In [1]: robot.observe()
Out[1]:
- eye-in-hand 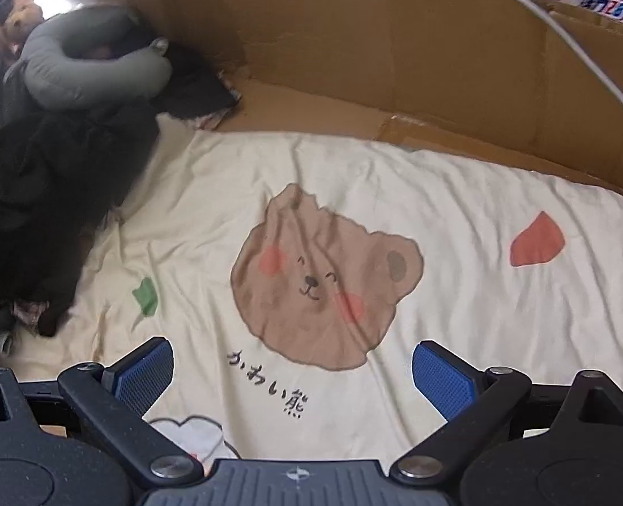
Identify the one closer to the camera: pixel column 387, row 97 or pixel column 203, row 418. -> Pixel column 203, row 418 is nearer.
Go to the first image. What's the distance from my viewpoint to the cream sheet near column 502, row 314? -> It's about 399 millimetres away.
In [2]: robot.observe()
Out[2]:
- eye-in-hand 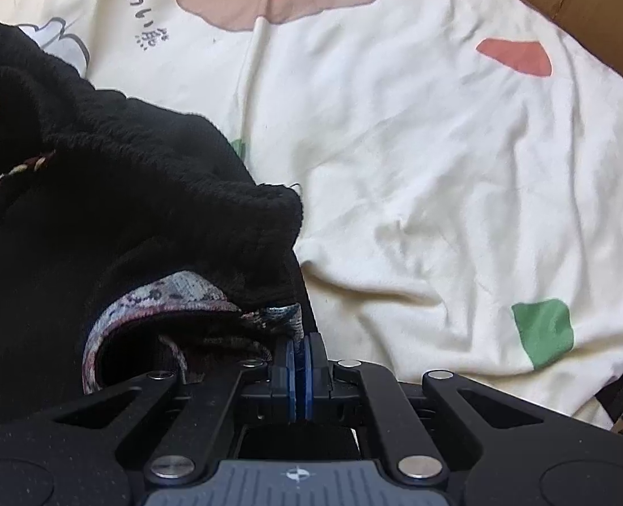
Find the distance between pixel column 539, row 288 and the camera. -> Looks like 229 millimetres.
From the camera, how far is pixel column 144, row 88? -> Maybe 260 millimetres.
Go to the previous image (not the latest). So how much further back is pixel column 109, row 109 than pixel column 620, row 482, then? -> Depth difference is 537 millimetres.
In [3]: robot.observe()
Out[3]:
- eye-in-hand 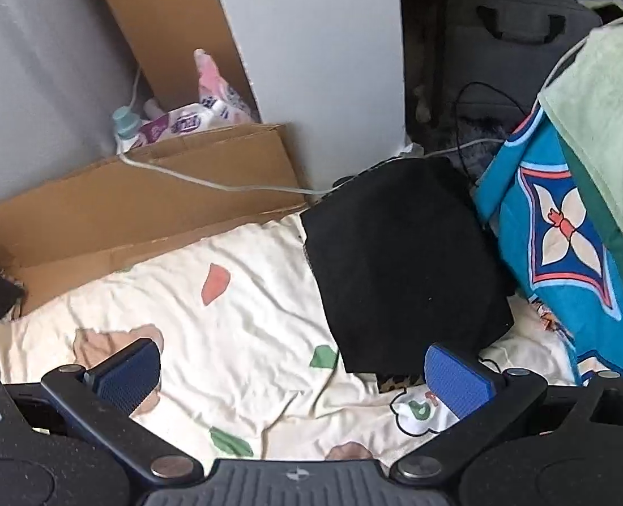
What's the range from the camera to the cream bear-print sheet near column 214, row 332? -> 716 millimetres.
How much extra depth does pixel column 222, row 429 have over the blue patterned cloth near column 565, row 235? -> By about 161 millimetres.
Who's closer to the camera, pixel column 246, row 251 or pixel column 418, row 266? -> The closer one is pixel column 418, row 266.
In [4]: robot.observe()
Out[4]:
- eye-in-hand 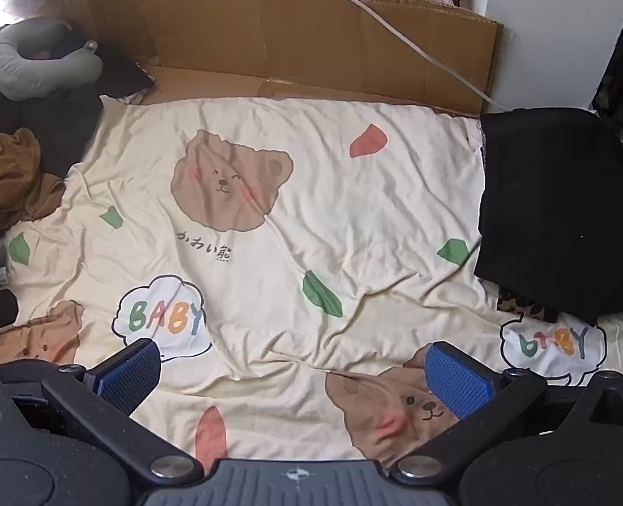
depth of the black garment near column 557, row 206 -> Somewhere near 530 millimetres.
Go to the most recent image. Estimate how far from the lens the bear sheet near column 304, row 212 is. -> 655 millimetres.
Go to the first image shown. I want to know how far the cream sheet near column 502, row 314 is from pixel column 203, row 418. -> My estimate is 325 millimetres.
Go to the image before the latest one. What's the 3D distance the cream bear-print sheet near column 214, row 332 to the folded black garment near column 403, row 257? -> Approximately 347 millimetres.
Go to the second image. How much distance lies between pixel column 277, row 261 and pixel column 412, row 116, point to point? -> It's about 182 millimetres.
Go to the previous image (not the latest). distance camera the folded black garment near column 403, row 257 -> The depth is 634 millimetres.
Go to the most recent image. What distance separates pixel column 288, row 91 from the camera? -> It's roughly 827 millimetres from the lens.
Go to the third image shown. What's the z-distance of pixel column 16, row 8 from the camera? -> Looks like 474 millimetres.
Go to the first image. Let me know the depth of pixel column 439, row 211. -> Somewhere near 484 millimetres.
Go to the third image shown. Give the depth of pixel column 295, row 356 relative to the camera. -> Looks like 670 millimetres.
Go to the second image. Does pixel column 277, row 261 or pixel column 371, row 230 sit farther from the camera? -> Pixel column 371, row 230 lies farther out.
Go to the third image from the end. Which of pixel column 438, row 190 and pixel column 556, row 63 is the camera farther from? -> The more distant is pixel column 556, row 63.
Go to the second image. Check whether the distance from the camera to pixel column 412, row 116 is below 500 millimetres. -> Yes
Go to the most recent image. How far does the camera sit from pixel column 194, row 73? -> I'd estimate 898 millimetres.
